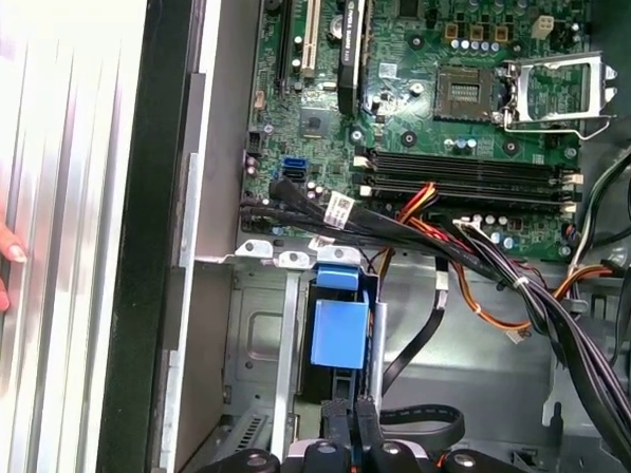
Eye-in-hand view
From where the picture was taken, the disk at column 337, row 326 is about 16.7 cm away.
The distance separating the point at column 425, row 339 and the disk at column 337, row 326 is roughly 11.8 cm.
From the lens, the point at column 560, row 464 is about 28.9 cm away.
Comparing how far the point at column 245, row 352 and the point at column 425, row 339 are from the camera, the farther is the point at column 245, row 352.
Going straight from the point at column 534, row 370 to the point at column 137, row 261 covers 29.4 cm.
